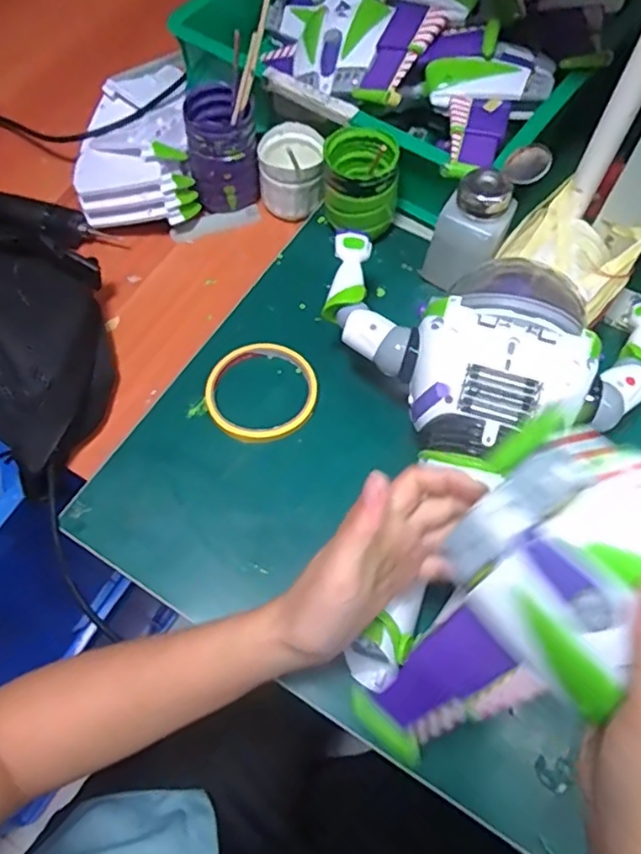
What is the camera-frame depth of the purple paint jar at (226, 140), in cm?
57.0
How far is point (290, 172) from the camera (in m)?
0.552
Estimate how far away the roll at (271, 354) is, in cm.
49.5
